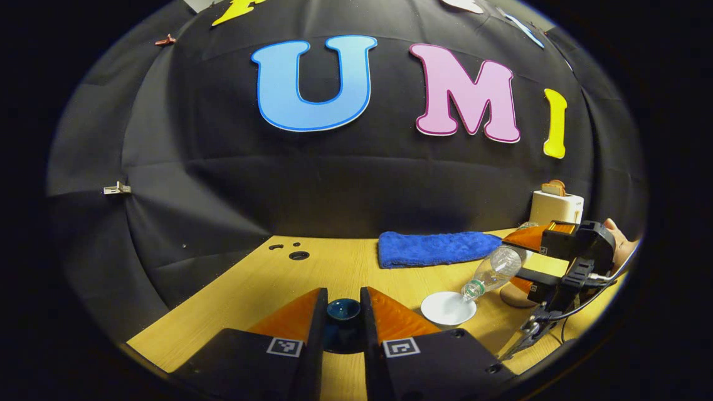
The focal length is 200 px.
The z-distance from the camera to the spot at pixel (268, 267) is 41.1cm.
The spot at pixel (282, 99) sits 39.6cm from the camera.
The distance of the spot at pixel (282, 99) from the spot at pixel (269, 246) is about 46.1cm.
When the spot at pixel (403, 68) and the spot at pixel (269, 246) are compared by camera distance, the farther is the spot at pixel (269, 246).
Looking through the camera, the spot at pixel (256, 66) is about 36.1cm away.
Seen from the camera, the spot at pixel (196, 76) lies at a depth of 33.9cm.
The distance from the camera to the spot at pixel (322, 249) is 53.7cm.
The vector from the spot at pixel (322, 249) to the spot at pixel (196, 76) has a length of 71.9cm.
